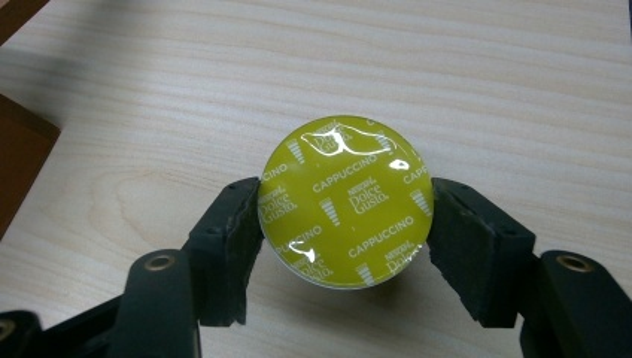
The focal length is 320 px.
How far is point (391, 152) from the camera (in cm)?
8.3
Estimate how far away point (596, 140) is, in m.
0.134
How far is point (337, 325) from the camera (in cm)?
11.6
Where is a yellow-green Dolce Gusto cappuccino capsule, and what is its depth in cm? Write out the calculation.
Pixel: (345, 191)
Edge pixels: (258, 202), (433, 202)
Apparent size = 433 − 258 = 175 px
Physical size ≈ 4.6 cm
Depth = focal length × physical size ÷ apparent size = 320 × 4.6 ÷ 175 = 8.4 cm
